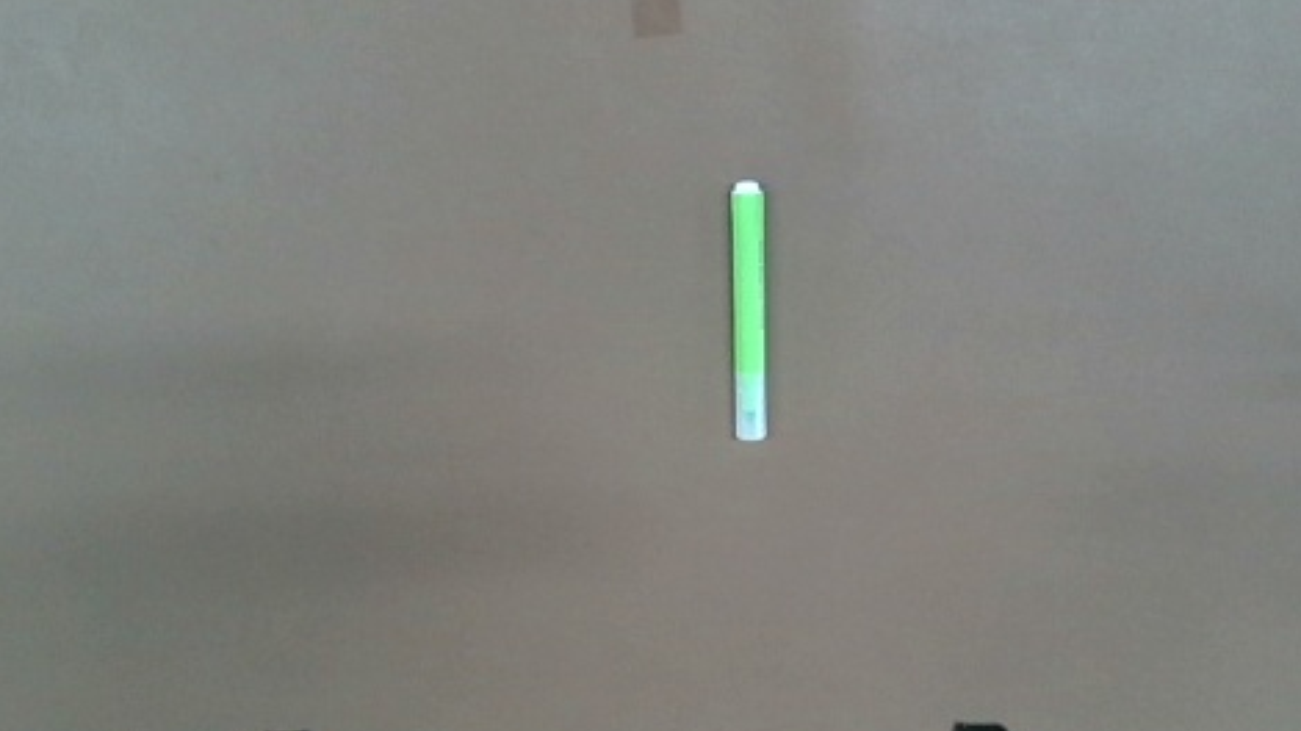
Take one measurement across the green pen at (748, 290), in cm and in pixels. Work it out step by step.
True span ≈ 13.3 cm
Edges: (748, 181), (748, 438)
Span in the image = 438 − 181 = 257 px
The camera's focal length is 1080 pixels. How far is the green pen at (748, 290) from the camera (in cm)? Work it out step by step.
Distance = focal length × true span ÷ span in the image = 1080 × 13.3 ÷ 257 = 55.9 cm
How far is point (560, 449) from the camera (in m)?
0.563
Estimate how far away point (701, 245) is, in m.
0.549
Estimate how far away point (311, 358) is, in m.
0.552
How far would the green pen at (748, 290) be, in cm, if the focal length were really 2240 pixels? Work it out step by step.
Distance = focal length × true span ÷ span in the image = 2240 × 13.3 ÷ 257 = 115.9 cm
